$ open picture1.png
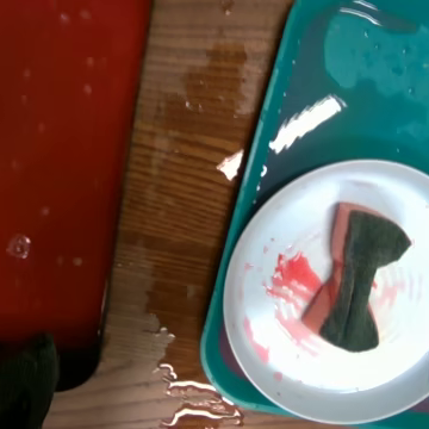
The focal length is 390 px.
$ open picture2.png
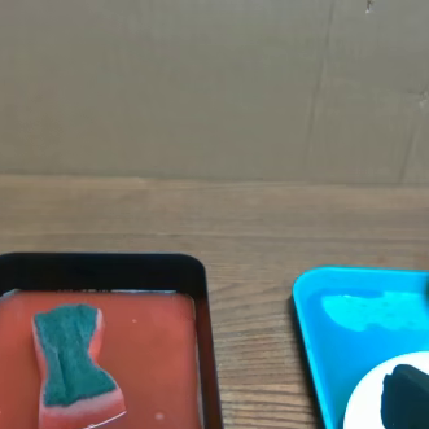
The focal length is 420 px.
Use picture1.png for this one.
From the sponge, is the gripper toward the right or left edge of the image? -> left
